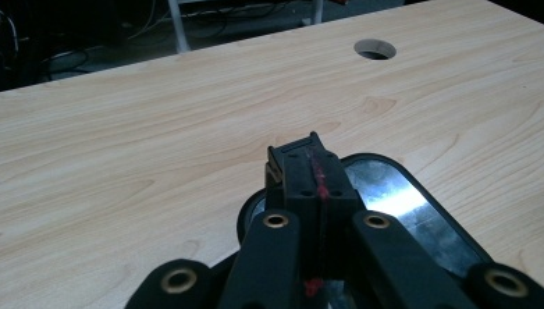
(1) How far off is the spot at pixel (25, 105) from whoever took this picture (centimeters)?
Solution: 28.8 cm
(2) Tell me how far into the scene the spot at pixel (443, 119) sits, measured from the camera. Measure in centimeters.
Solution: 27.0 cm
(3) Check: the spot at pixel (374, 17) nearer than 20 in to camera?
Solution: Yes
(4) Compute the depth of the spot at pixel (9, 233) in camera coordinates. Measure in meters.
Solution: 0.200 m
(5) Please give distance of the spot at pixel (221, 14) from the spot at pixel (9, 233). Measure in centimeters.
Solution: 185.7 cm
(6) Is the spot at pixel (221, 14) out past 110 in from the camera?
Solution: No
